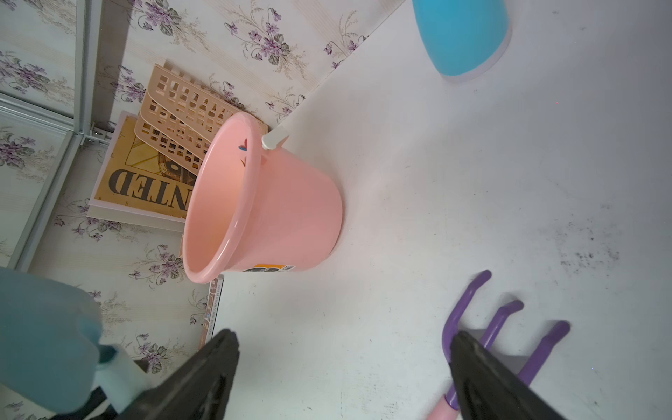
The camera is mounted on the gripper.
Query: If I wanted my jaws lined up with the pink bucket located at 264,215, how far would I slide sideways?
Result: left 3.4 inches
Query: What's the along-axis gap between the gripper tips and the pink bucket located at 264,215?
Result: 7.0 inches
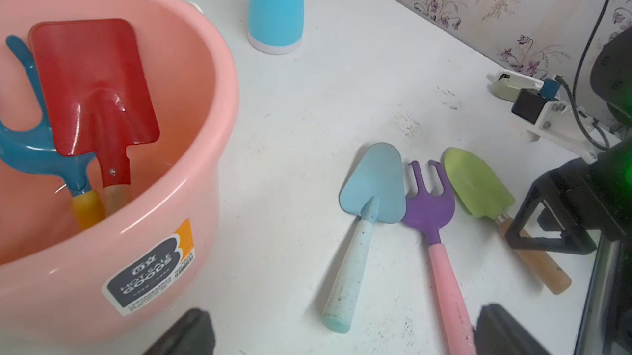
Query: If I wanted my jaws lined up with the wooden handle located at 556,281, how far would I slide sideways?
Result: right 8.4 inches
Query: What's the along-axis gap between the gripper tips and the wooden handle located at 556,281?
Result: 6.8 inches
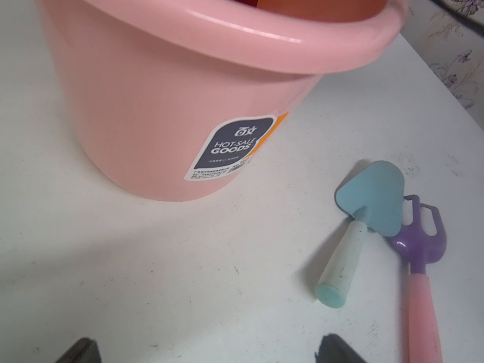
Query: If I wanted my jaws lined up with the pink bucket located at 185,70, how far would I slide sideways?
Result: left 0.4 inches
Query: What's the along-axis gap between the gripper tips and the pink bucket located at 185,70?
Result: 2.2 inches
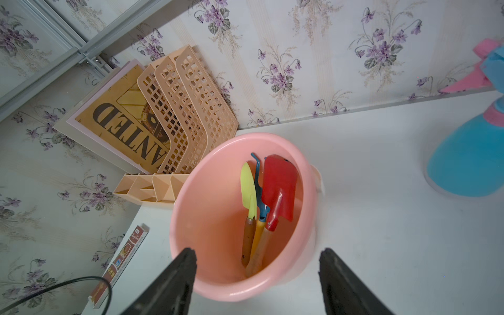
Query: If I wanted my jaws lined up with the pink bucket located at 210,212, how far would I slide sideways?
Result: left 3.2 inches
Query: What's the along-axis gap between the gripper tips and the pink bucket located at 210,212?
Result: 7.3 inches
